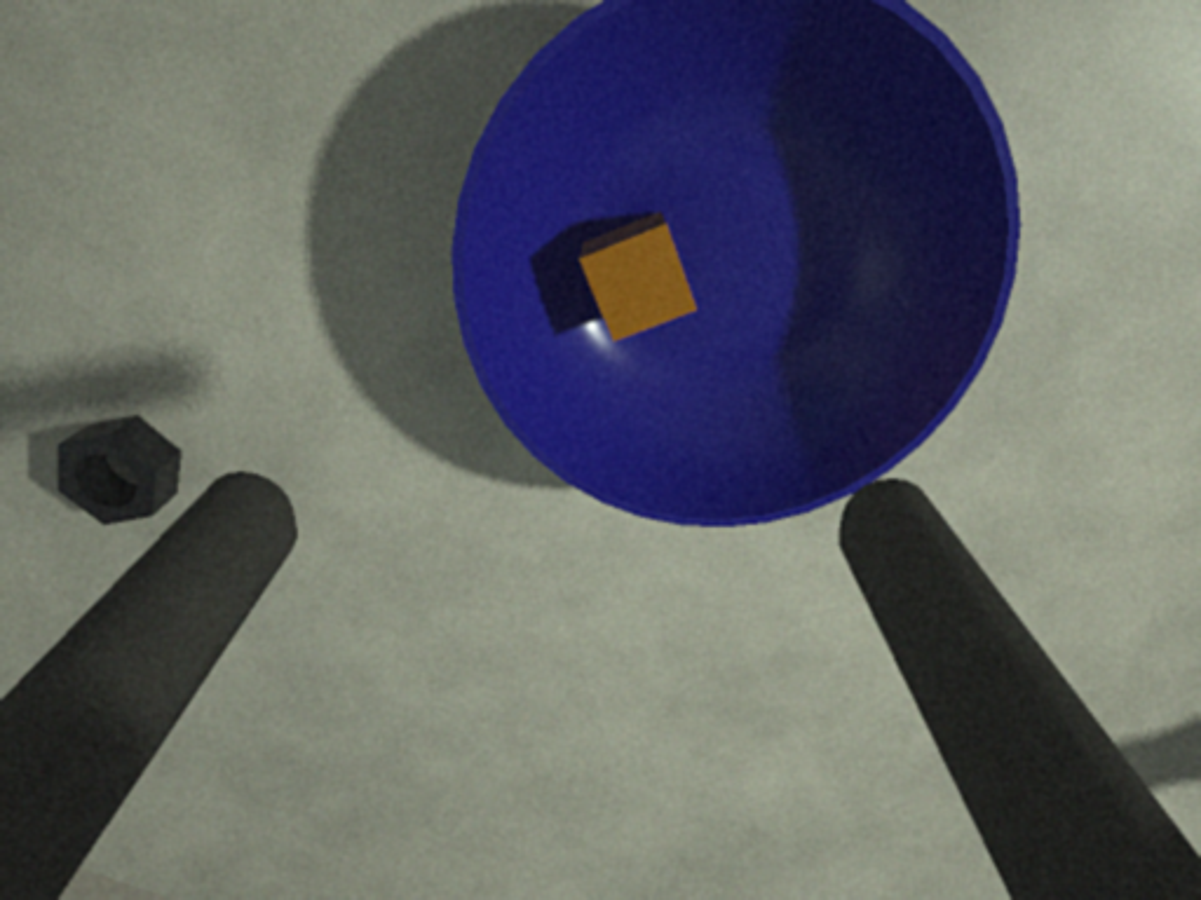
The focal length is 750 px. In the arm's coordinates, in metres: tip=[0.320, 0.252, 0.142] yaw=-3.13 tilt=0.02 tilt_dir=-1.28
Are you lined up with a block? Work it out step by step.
Block: pixel (636, 277)
Where the gripper would land: (591, 299)
Error right in the image ≈ 0.013 m
Error up in the image ≈ 0.012 m
Image right, in the arm's axes = (cos(yaw), sin(yaw)) = (cos(-3.13), sin(-3.13)) = (-1.000, -0.012)
Image up, in the arm's axes = (-sin(yaw), cos(yaw)) = (0.012, -1.000)
Move = error right × image right + error up × image up = 0.013 × (-1.000, -0.012) + 0.012 × (0.012, -1.000) = (-0.013, -0.012) m
Goal = tip + move = (0.320, 0.252) + (-0.013, -0.012) = (0.307, 0.240) m
Length of the move = √((-0.013)² + (-0.012)²) = 0.018 m
Lined up (within 0.02 m)? 0.018 < 0.02, so yes
